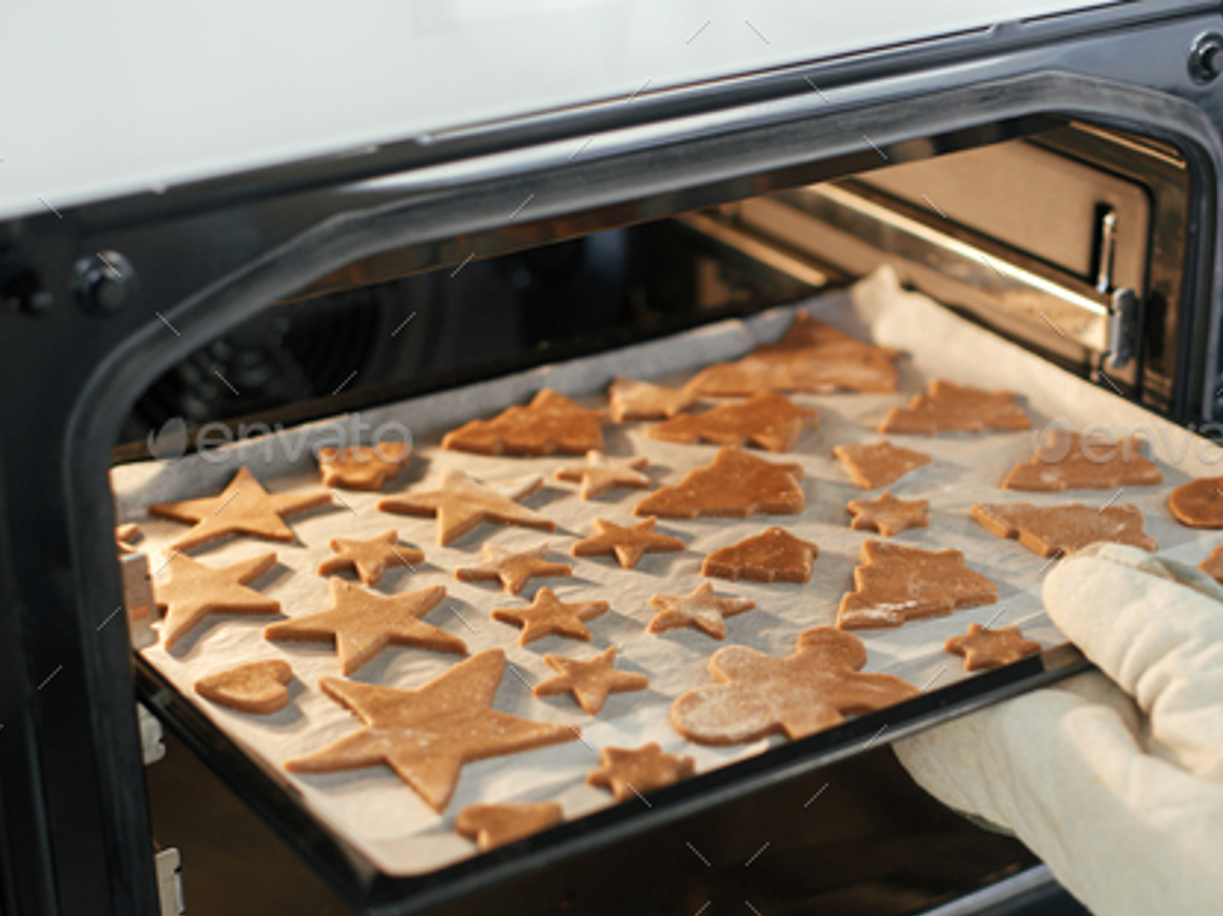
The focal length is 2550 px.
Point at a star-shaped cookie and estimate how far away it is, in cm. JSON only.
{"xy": [431, 728], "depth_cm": 80.5}
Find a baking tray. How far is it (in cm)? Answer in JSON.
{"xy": [915, 649], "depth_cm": 85.8}
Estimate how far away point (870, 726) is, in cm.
78.8
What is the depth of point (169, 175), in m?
0.68
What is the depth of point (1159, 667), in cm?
78.5
